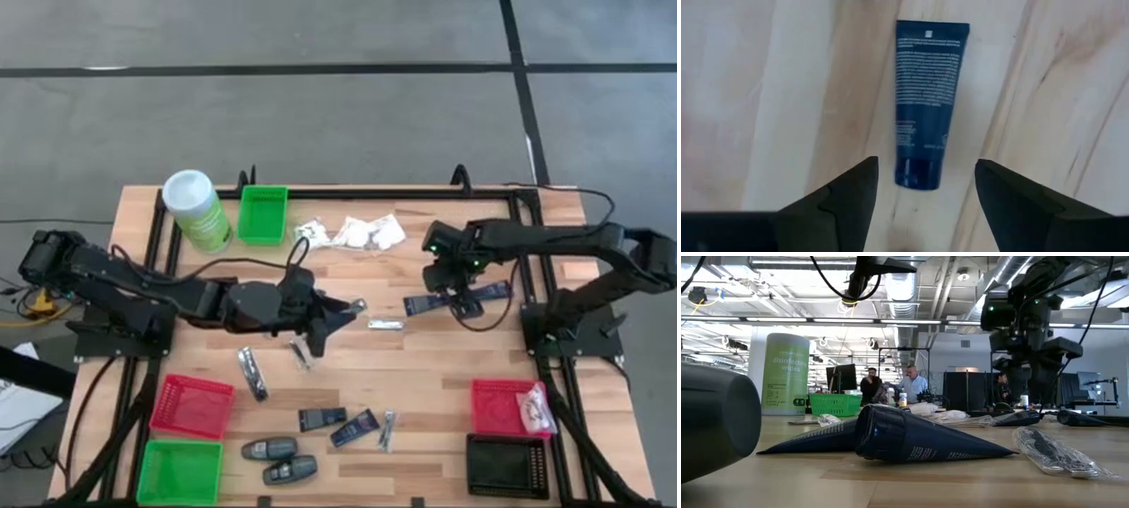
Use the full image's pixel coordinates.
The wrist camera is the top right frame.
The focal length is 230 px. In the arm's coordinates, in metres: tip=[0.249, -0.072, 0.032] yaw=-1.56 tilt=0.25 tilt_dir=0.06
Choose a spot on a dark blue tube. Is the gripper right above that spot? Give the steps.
Dark blue tube: pixel (921, 104)
Where the gripper would land: (924, 156)
Gap right in the image ~ -0.001 m
Gap up in the image ~ 0.029 m
Image right, in the arm's axes = (cos(yaw), sin(yaw)) = (cos(-1.56), sin(-1.56)) = (0.011, -1.000)
Image up, in the arm's axes = (-sin(yaw), cos(yaw)) = (1.000, 0.011)
Move = gap right * image right + gap up * image up = -0.001 * (0.011, -1.000) + 0.029 * (1.000, 0.011) = (0.029, 0.001) m
Goal = tip + move = (0.249, -0.072) + (0.029, 0.001) = (0.278, -0.071) m
Distance to move = sqrt(0.029**2 + 0.001**2) = 0.029 m
Lined up (within 0.02 m)? 0.029 >= 0.02, so no
